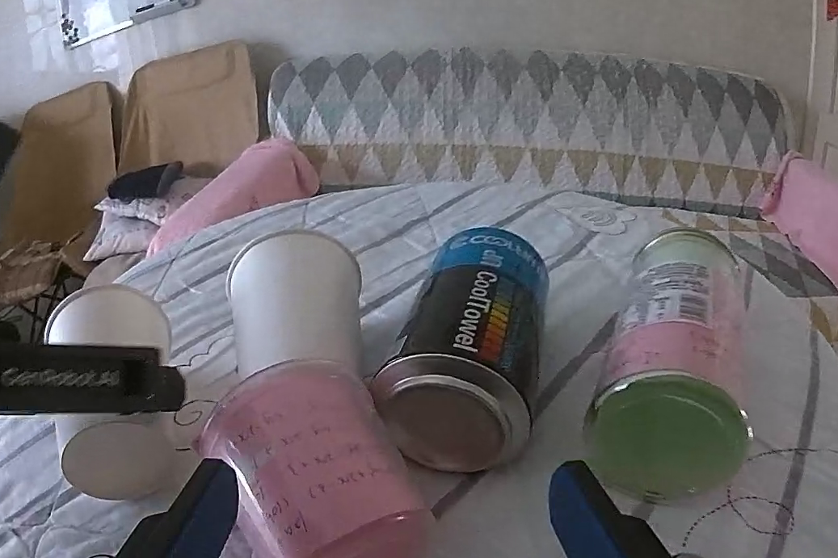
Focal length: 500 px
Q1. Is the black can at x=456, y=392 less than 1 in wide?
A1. no

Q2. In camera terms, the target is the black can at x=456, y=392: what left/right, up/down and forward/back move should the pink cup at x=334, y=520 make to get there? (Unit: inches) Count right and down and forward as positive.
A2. (+1.5, -1.2, +1.7)

